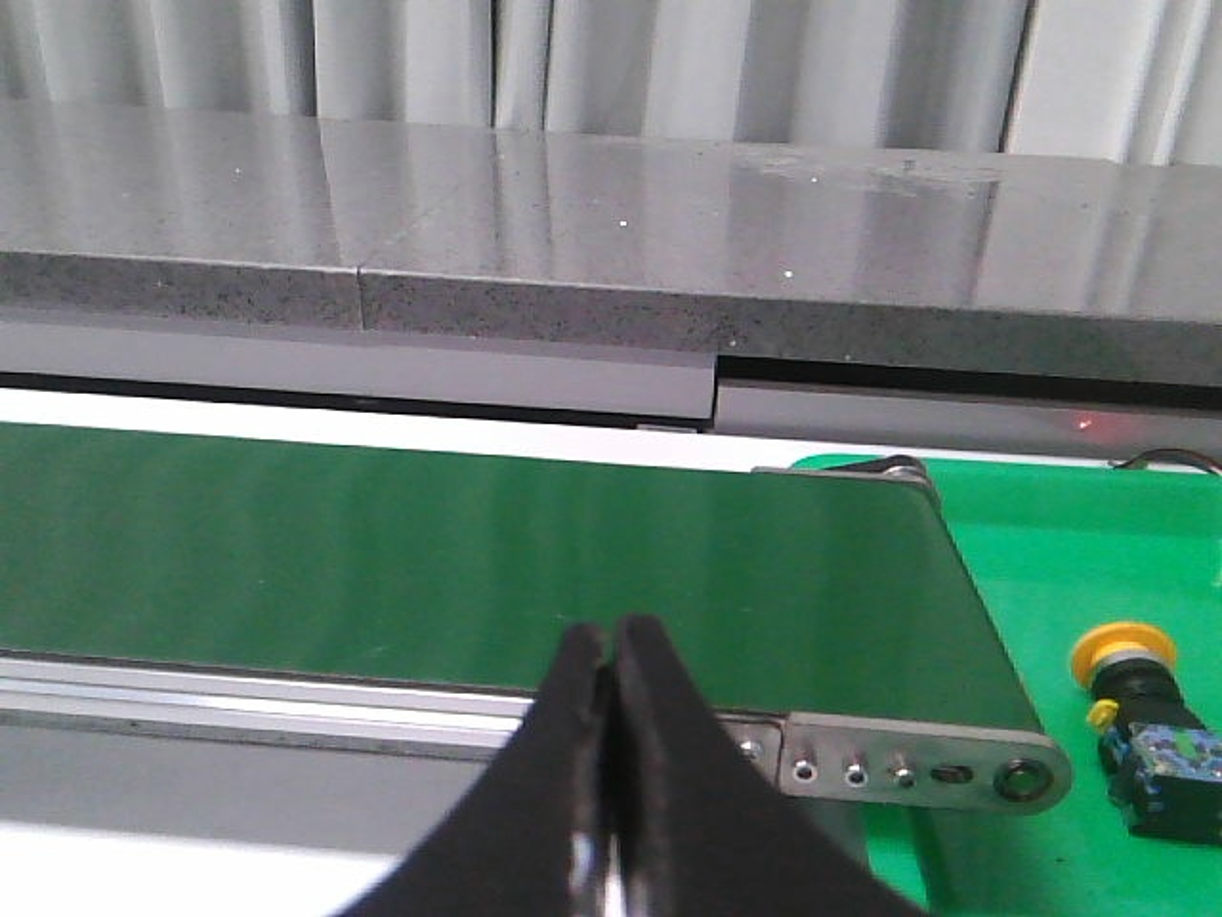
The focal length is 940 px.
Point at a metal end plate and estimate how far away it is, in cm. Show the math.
Location: (915, 759)
Edge pixels: (781, 752), (1070, 777)
Size in pixels = √((1070 − 781)² + (777 − 752)²) = 290 px
True size ≈ 8.1 cm
Depth = focal length × true size / size in pixels = 940 × 8.1 / 290 = 26.3 cm
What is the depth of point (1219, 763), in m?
0.315
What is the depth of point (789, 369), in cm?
59.3
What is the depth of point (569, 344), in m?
0.582
